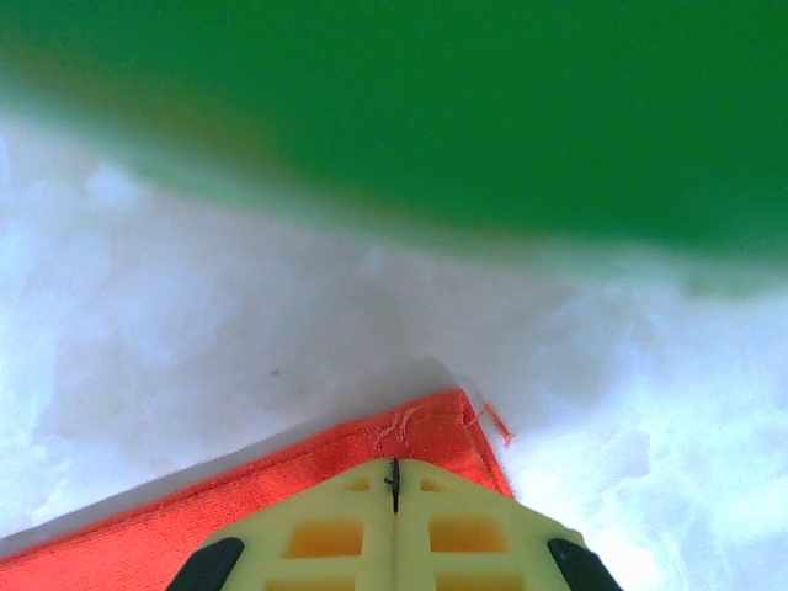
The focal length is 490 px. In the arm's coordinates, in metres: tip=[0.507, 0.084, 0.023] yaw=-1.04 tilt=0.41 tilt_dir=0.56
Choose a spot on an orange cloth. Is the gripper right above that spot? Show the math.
Orange cloth: at (136, 550)
Spot straight below the gripper: (397, 462)
Gap right in the image ≈ -0.058 m
Gap up in the image ≈ -0.019 m
Image right, in the arm's axes = (cos(yaw), sin(yaw)) = (cos(-1.04), sin(-1.04)) = (0.506, -0.862)
Image up, in the arm's axes = (-sin(yaw), cos(yaw)) = (0.862, 0.506)
Move = gap right × image right + gap up × image up = -0.058 × (0.506, -0.862) + (-0.019) × (0.862, 0.506) = (-0.046, 0.040) m
Target = tip + move = (0.507, 0.084) + (-0.046, 0.040) = (0.461, 0.124) m
Length of the move = √((-0.046)² + 0.040²) = 0.061 m
Lined up (within 0.02 m)? 0.061 ≥ 0.02, so no
